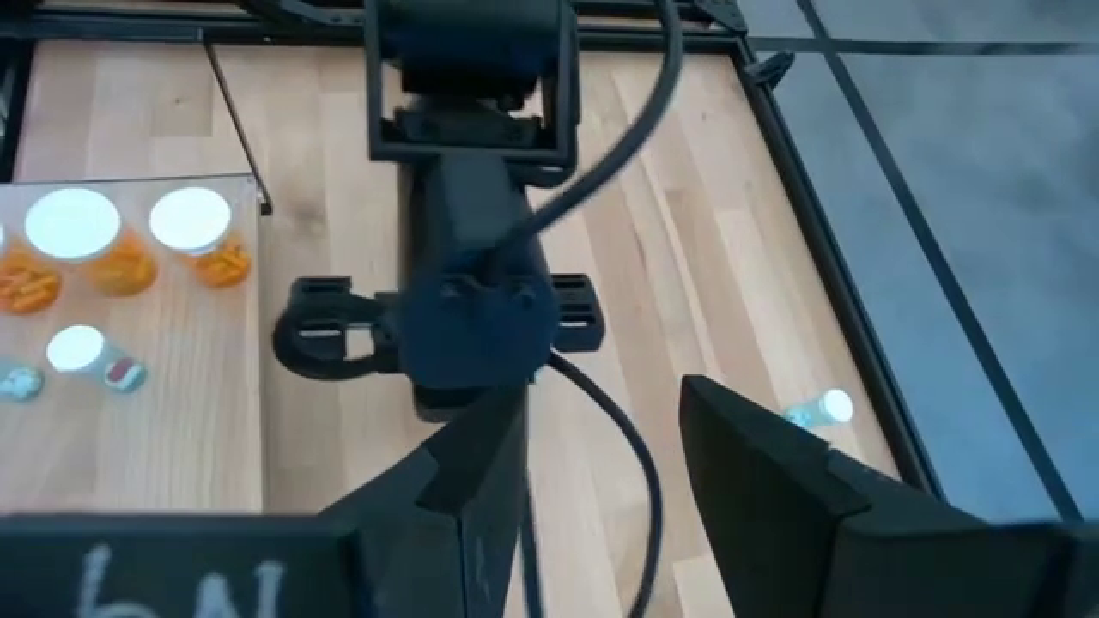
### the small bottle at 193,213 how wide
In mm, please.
around 41 mm

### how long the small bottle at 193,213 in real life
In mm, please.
around 72 mm

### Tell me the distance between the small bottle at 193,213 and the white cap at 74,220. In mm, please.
around 62 mm

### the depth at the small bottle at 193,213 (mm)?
around 349 mm

